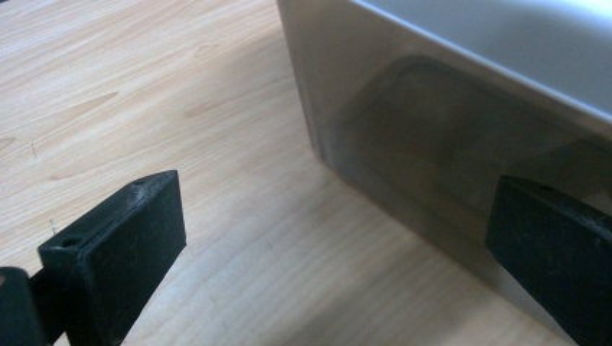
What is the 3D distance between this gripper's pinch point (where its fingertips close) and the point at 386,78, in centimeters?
4.4

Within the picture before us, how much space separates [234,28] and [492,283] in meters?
0.258

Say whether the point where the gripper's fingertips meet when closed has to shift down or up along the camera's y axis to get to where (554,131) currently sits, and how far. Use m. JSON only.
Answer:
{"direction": "up", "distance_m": 0.016}

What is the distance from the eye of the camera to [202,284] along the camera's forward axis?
157 millimetres

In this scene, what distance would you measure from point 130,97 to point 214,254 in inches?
5.61

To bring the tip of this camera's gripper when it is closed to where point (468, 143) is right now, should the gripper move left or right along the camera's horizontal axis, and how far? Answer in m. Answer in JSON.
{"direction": "right", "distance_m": 0.035}

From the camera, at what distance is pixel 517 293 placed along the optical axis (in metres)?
0.128

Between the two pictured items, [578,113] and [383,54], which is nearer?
[578,113]

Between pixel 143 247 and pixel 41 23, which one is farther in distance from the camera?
pixel 41 23

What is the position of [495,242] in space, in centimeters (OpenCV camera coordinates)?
(5.0, 1.8, 8.2)

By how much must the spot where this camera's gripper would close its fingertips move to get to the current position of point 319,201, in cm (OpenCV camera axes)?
(-0.2, 0.8, 6.3)

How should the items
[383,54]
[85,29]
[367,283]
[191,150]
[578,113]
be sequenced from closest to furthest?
[578,113] → [383,54] → [367,283] → [191,150] → [85,29]

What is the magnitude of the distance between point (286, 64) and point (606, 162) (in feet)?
0.674

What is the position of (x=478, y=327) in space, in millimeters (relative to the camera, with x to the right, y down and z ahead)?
(78, 70, 140)

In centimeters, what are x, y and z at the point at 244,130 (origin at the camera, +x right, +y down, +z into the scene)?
(-4.0, -2.8, 20.6)

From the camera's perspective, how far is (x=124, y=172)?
0.640 ft

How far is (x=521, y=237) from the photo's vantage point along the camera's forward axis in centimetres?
7.4

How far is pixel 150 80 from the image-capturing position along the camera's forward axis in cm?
23.7

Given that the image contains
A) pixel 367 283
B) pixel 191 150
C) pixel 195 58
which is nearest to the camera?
pixel 367 283

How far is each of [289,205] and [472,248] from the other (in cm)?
9.3

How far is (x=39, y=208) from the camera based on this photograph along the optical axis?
0.186 metres

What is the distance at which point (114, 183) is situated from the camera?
19.1cm

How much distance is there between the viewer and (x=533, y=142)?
0.072 meters

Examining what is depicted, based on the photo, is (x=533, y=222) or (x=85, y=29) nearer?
(x=533, y=222)

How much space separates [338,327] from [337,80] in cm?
10.9

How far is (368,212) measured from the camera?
17.1cm
